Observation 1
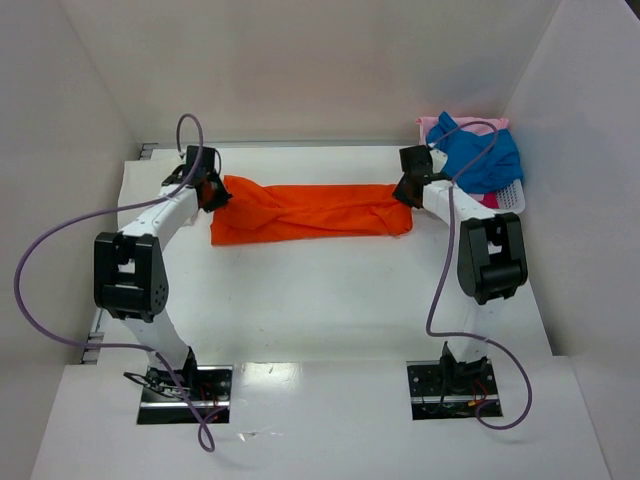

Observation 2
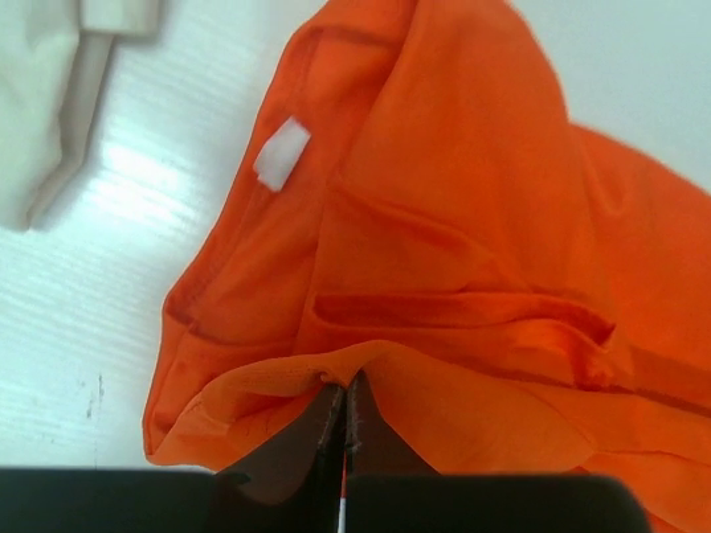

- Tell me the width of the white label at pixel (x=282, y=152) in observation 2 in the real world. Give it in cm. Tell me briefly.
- That'd be about 1.4 cm.
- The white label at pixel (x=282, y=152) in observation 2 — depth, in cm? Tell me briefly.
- Approximately 20.6 cm.
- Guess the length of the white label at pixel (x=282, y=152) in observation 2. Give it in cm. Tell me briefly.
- My estimate is 2.8 cm.
